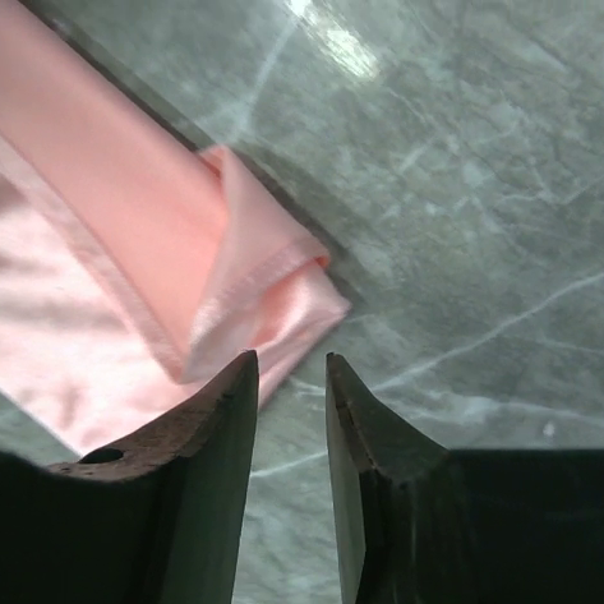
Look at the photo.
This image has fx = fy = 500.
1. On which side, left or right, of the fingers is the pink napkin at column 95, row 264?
Left, judging by the image.
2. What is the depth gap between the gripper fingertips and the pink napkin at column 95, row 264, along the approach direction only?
Estimated 7.5 centimeters.
